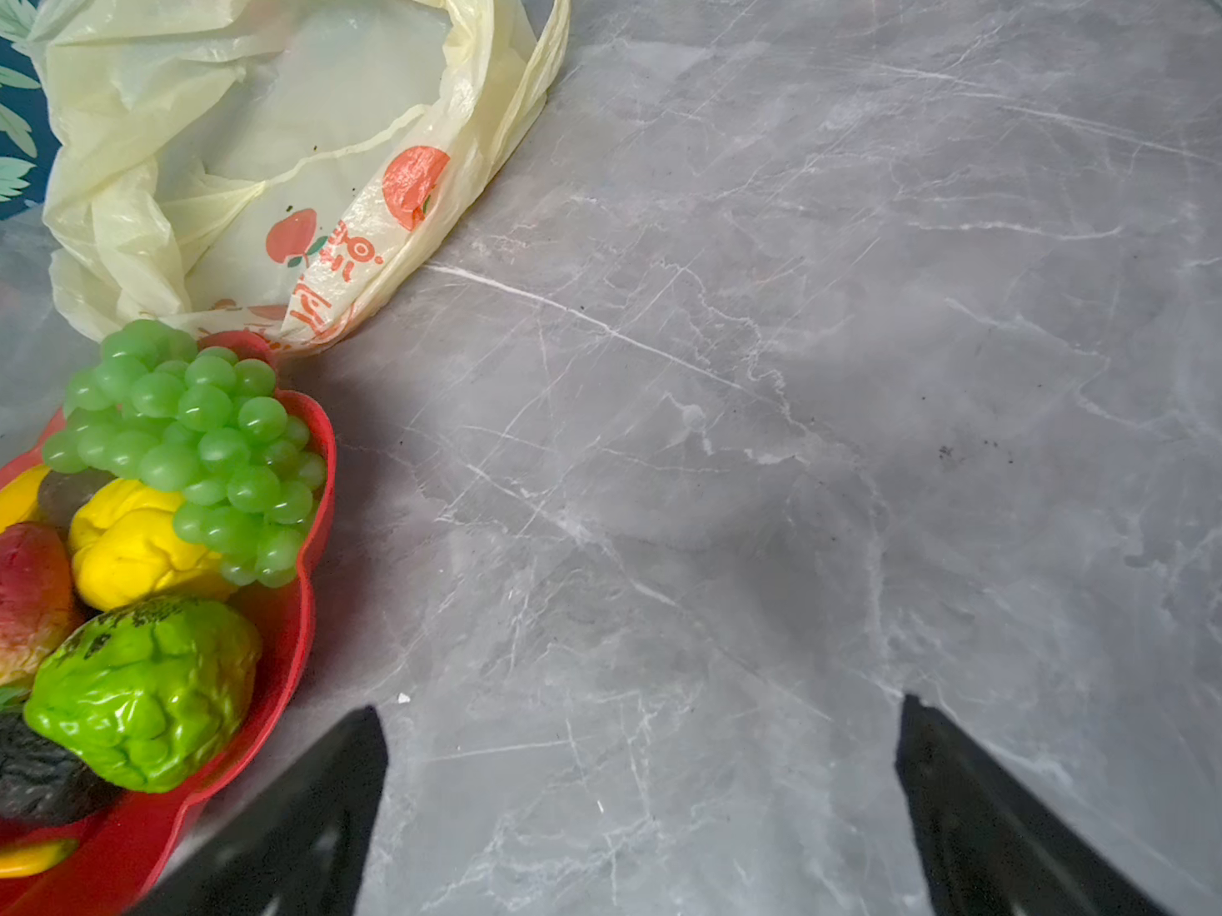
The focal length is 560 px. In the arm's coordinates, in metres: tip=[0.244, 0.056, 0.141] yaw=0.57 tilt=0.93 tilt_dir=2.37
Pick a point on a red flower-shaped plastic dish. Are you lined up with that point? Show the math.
Red flower-shaped plastic dish: pixel (71, 899)
Spot straight below the gripper: (730, 721)
Offset right in the image ≈ -0.234 m
Offset up in the image ≈ -0.056 m
Image right, in the arm's axes = (cos(yaw), sin(yaw)) = (cos(0.57), sin(0.57)) = (0.842, 0.540)
Image up, in the arm's axes = (-sin(yaw), cos(yaw)) = (-0.540, 0.842)
Move = offset right × image right + offset up × image up = -0.234 × (0.842, 0.540) + (-0.056) × (-0.540, 0.842) = (-0.167, -0.174) m
New position = tip + move = (0.244, 0.056) + (-0.167, -0.174) = (0.077, -0.118) m
Length of the move = √((-0.167)² + (-0.174)²) = 0.241 m
Lined up (within 0.02 m)? 0.241 ≥ 0.02, so no
